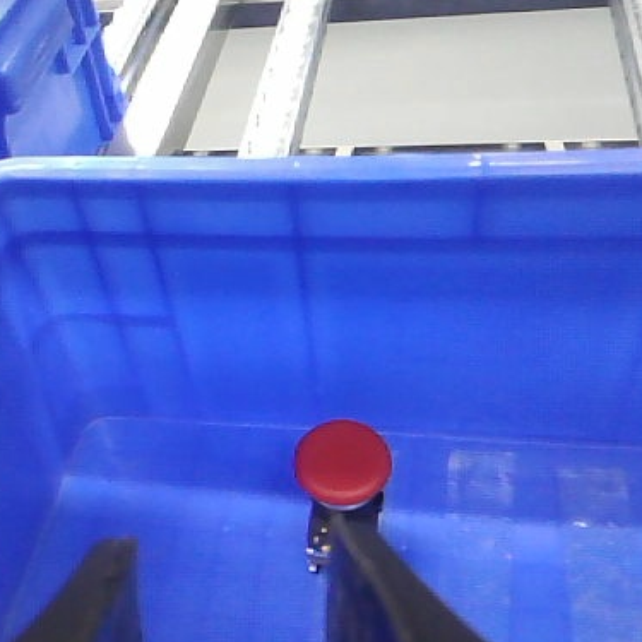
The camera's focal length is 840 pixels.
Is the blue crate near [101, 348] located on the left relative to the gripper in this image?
Yes
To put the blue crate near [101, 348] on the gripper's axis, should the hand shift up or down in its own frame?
Down
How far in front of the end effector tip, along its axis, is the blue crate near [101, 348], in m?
0.284 m
